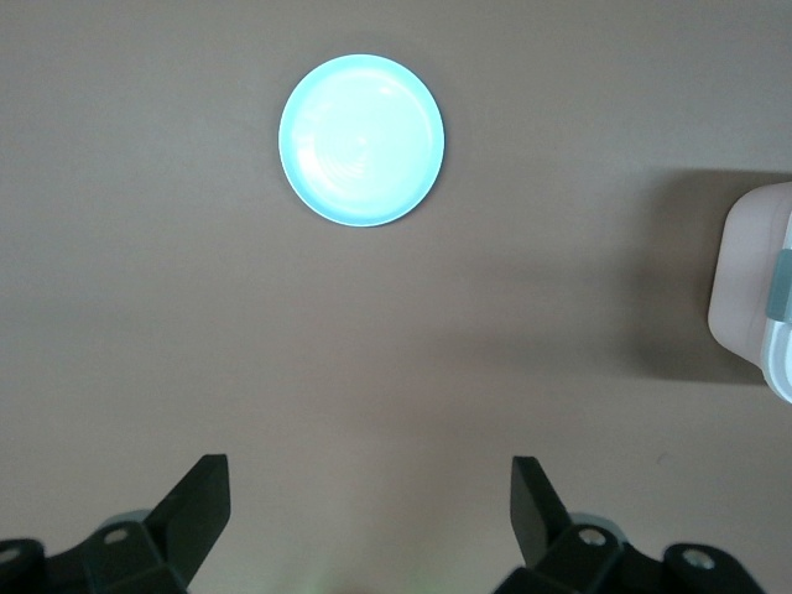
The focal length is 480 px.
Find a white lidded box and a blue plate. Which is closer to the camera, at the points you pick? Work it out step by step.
White lidded box: pixel (749, 279), depth: about 49.5 cm
Blue plate: pixel (363, 140), depth: about 54.9 cm
Depths: 49.5 < 54.9
Closer: white lidded box
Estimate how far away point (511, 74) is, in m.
0.536
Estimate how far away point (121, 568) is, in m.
0.094
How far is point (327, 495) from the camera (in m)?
0.645
